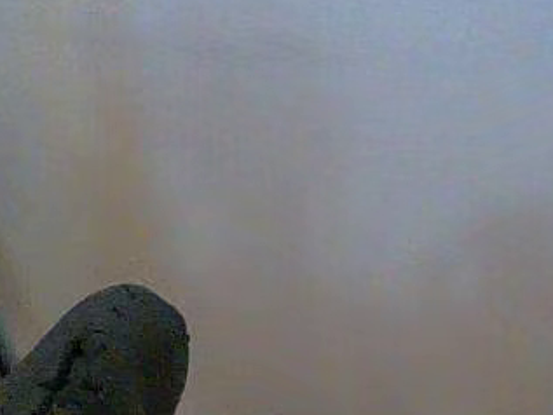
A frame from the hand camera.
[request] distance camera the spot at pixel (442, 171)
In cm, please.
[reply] 47.8
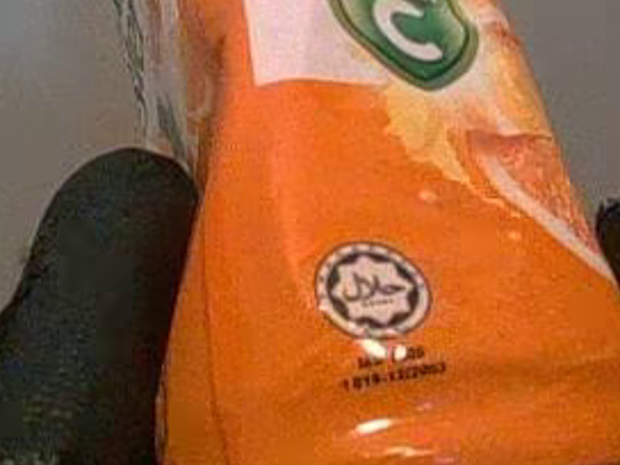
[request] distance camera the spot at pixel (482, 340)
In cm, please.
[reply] 7.0
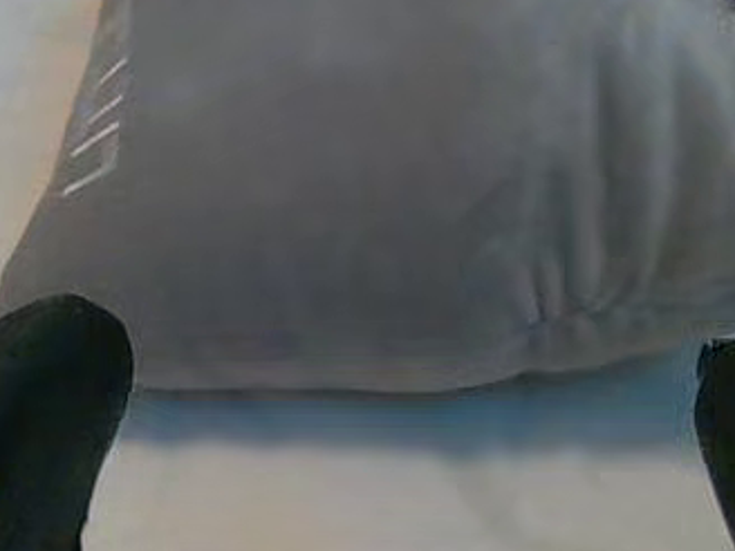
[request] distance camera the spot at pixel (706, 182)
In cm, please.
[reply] 22.8
